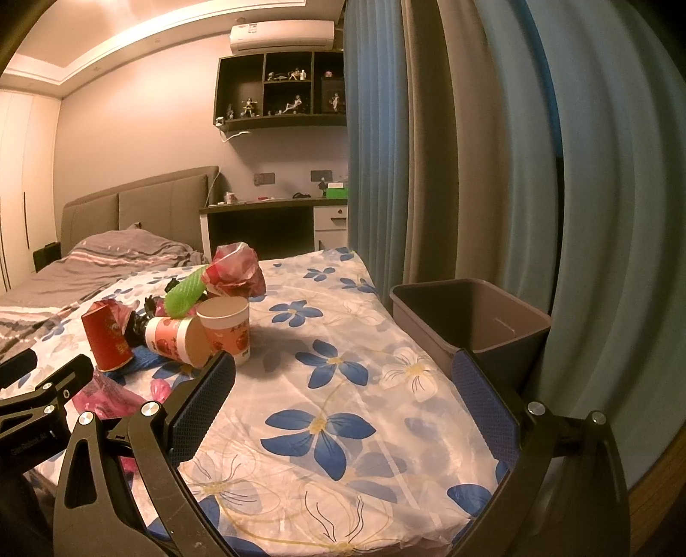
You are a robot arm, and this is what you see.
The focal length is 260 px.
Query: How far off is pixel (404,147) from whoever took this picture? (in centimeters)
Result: About 65.4cm
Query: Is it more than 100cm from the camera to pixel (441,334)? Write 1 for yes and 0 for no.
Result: 0
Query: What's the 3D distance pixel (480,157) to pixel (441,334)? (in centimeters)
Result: About 38.4cm
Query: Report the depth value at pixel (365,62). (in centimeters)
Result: About 92.7cm
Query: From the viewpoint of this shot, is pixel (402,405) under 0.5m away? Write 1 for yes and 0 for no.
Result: 1
